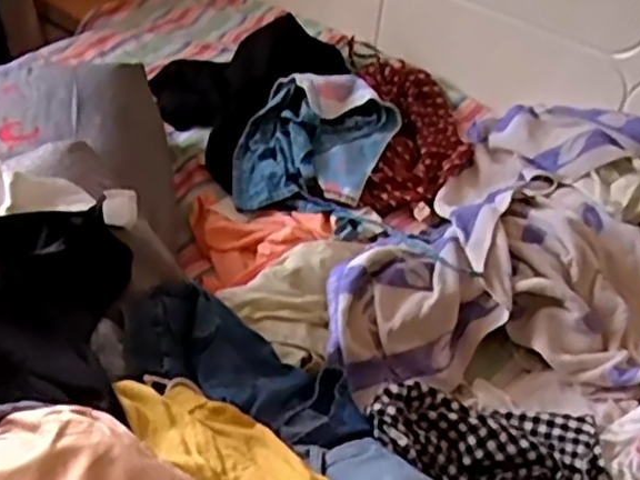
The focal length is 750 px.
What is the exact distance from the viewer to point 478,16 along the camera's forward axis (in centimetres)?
138.5

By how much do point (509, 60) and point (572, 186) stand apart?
11.36 inches

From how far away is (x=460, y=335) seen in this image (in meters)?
1.035

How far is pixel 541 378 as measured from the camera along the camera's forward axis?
1045 mm

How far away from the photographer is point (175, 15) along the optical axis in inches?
70.23

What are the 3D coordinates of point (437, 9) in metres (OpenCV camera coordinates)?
(0.223, -0.439, 1.435)

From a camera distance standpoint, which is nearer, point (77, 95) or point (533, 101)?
point (77, 95)

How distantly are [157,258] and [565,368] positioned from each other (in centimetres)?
56.3

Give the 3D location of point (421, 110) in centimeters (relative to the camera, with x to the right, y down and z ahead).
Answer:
(19.6, -24.9, 145.2)

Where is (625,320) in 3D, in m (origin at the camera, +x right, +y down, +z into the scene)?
(0.433, 0.114, 1.079)

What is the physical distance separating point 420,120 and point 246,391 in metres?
0.762

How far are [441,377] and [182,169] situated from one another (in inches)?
25.71

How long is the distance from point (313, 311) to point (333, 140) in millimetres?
415

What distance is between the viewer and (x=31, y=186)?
2.879ft

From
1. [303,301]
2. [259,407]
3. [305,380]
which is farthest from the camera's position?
[303,301]

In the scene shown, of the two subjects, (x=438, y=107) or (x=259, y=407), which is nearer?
(x=259, y=407)

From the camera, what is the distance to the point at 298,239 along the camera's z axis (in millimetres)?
1101

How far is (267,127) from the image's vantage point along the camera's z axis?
53.46 inches

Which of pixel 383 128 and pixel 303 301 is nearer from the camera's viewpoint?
pixel 303 301

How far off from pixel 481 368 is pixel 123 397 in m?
0.587

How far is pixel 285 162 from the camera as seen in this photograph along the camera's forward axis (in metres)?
1.289

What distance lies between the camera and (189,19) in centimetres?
178.6

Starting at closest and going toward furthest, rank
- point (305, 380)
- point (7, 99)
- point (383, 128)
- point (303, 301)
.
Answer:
point (305, 380) < point (303, 301) < point (7, 99) < point (383, 128)
